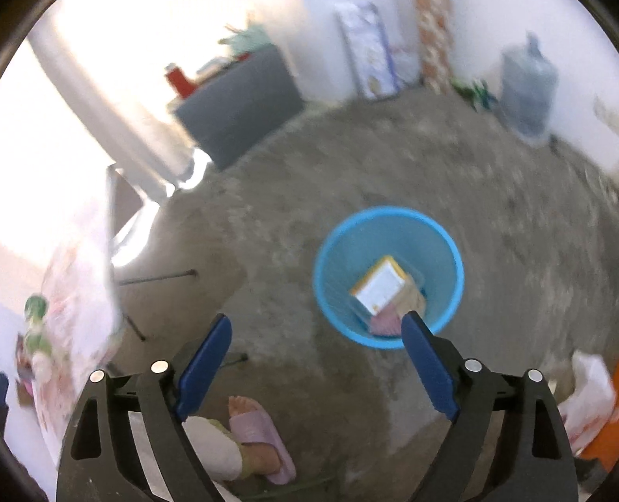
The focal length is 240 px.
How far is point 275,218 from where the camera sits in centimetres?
77.7

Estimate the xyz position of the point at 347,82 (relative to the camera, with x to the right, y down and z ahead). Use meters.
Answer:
(0.183, -0.839, 0.990)

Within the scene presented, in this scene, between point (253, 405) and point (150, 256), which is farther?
point (150, 256)

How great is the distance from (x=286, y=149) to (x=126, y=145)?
0.770 metres

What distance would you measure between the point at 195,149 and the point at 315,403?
1259 millimetres

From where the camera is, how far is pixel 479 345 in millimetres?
410

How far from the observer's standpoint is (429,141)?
2.434 ft

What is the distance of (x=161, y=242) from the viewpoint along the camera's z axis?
94.9 cm

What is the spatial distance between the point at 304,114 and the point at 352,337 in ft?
3.672

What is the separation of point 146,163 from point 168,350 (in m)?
0.855

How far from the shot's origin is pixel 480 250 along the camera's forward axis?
508 millimetres

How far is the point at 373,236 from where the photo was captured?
473 mm

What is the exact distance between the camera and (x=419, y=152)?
0.729 metres

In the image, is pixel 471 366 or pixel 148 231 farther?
pixel 148 231

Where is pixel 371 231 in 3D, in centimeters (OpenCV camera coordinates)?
(12.0, -3.8, 46.5)

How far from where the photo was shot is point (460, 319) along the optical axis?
1.488 feet

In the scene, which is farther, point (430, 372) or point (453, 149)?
point (453, 149)

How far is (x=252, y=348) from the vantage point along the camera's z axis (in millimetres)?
584

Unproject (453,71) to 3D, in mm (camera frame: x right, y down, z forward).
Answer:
(704, -904, 803)

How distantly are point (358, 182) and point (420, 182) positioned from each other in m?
0.196

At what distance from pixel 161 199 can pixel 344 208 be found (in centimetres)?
94.8

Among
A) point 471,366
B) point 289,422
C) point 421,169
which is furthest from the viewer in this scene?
point 421,169

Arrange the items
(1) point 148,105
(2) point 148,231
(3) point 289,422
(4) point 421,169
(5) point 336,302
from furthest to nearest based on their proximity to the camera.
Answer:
(2) point 148,231, (1) point 148,105, (4) point 421,169, (3) point 289,422, (5) point 336,302
